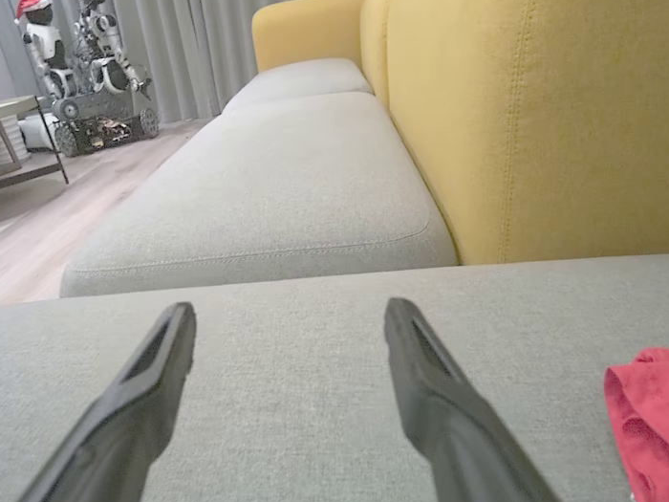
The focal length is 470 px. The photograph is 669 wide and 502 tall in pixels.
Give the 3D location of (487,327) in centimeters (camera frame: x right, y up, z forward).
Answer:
(10.8, -5.5, 34.6)

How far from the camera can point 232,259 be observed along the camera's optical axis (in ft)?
1.993

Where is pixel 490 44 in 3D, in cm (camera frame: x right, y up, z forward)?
(15.7, 21.0, 50.7)

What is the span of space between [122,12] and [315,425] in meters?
4.008

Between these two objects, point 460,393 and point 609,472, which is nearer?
point 460,393

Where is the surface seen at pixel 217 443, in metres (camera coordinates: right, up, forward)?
(-0.068, -0.111, 0.261)

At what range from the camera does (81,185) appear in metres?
2.357

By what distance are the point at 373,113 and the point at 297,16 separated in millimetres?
1773

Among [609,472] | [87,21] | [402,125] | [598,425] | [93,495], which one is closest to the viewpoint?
[93,495]

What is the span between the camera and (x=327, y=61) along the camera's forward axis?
2533 mm

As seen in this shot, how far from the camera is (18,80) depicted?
11.790 ft

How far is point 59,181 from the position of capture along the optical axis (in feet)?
8.192

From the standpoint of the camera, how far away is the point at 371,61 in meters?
1.844

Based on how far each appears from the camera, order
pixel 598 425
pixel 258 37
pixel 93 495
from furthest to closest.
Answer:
pixel 258 37 → pixel 598 425 → pixel 93 495

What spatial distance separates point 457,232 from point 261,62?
2.532m

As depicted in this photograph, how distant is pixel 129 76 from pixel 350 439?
11.648ft

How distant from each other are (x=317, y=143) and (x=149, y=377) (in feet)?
2.890

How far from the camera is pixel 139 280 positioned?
2.002 feet

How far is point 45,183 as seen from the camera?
2496 mm

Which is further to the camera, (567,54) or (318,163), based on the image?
(318,163)

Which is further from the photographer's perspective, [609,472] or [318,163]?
[318,163]

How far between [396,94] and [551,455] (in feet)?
3.790

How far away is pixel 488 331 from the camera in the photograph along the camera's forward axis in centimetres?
34.1
